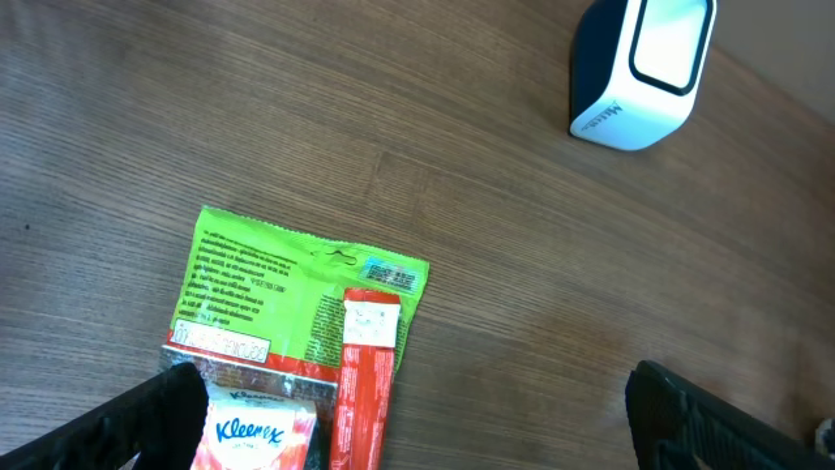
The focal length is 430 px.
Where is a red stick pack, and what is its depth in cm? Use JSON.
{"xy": [372, 307], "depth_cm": 24.6}
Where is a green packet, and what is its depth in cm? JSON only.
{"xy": [258, 312], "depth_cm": 22.8}
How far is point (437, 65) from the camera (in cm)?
32.9
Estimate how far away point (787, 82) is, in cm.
50.8
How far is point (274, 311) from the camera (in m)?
0.232
